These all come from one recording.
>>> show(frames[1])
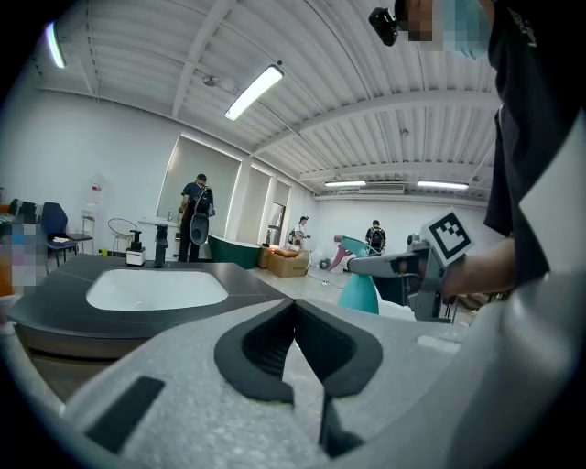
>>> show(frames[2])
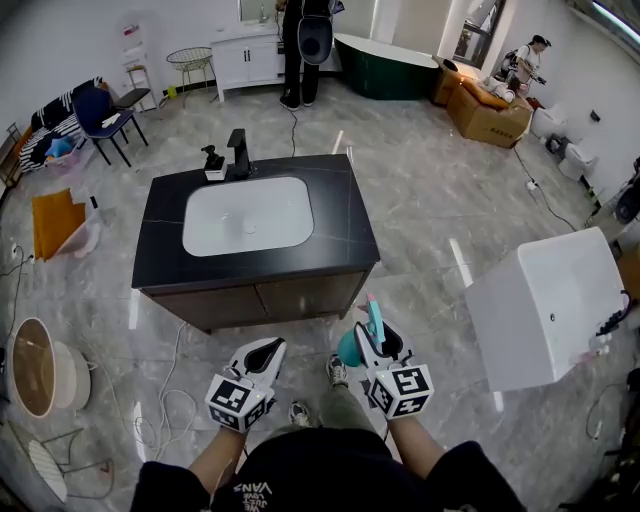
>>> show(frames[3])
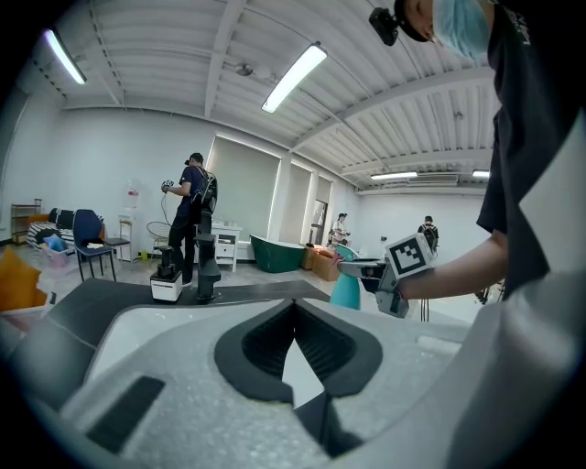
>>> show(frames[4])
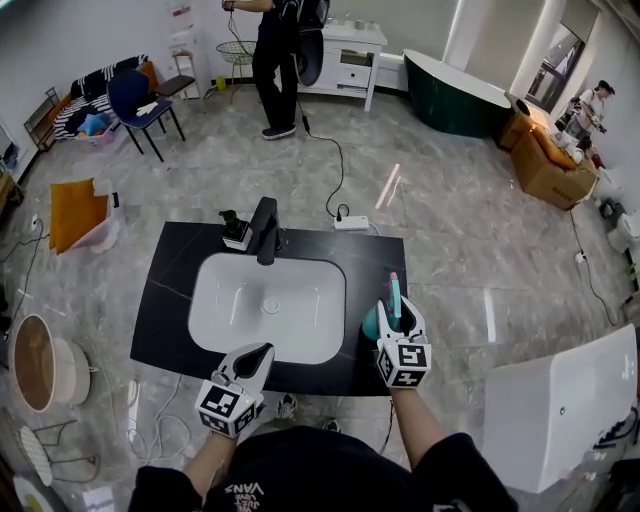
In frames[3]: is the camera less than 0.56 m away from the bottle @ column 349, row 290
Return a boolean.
true
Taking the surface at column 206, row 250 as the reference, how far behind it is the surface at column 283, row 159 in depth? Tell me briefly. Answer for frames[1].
Depth difference is 0.84 m.
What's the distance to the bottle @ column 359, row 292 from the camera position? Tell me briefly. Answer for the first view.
About 0.21 m from the camera.
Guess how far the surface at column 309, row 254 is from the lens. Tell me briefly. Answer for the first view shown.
3.31 m from the camera.
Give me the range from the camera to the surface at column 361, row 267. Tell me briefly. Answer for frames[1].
Close to 0.21 m.
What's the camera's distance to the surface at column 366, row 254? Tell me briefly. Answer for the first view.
Roughly 0.22 m.
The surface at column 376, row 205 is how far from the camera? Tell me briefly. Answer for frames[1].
The camera is 3.94 m from the surface at column 376, row 205.
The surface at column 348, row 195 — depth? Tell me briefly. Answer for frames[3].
Approximately 4.35 m.
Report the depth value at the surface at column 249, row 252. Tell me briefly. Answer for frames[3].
The surface at column 249, row 252 sits about 2.91 m away.
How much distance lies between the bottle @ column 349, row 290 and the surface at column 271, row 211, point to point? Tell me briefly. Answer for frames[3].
approx 3.09 m
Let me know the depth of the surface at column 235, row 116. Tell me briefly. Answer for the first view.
The surface at column 235, row 116 sits about 1.67 m away.
